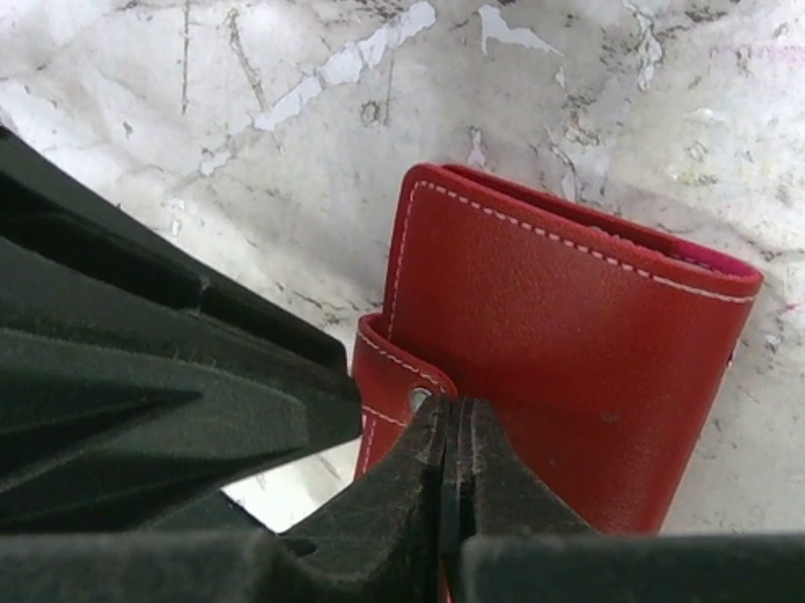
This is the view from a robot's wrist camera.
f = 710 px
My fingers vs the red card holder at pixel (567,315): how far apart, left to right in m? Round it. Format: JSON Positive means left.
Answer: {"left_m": -0.02}
